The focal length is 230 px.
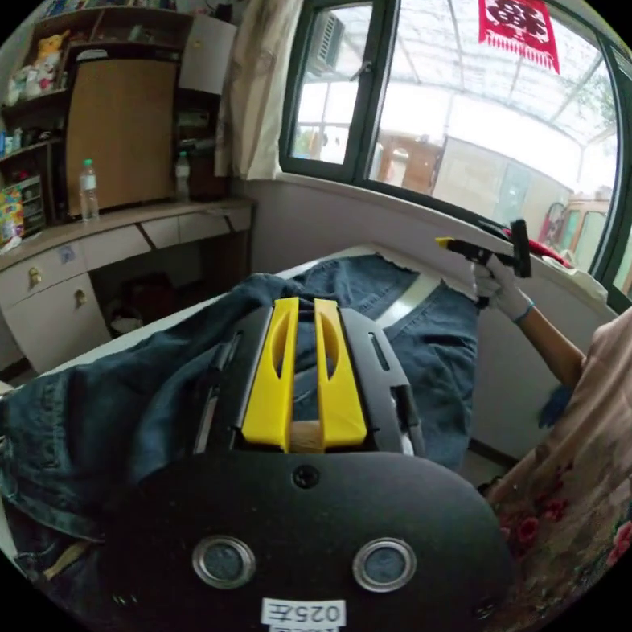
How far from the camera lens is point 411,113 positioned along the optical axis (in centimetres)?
96.5

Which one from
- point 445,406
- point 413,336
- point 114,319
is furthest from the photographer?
point 114,319

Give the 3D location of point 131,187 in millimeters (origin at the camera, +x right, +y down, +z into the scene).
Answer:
(-1059, -711, 888)

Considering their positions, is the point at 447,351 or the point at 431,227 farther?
the point at 431,227

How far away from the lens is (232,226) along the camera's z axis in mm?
1401

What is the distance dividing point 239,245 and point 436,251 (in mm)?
1347

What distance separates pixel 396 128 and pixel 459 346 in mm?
1366

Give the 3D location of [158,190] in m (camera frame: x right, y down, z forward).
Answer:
(-0.959, -0.747, 1.031)

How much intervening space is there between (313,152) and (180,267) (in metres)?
1.544

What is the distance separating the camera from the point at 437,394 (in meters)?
0.398

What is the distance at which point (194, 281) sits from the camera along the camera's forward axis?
204.9 cm

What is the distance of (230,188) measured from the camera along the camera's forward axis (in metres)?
1.481

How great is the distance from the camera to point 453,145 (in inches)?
37.25

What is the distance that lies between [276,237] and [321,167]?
0.615 metres

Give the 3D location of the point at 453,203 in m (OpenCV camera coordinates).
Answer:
(0.846, -0.671, 1.113)

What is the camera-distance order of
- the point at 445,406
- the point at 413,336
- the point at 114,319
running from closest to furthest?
the point at 445,406 → the point at 413,336 → the point at 114,319

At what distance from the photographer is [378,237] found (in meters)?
1.113

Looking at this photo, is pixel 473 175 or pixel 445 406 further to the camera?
pixel 473 175

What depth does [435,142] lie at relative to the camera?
39.10 inches

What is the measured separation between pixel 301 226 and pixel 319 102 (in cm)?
102.6

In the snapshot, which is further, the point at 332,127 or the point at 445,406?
the point at 332,127

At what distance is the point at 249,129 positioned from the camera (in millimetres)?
947

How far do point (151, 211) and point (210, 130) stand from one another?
32.06 inches
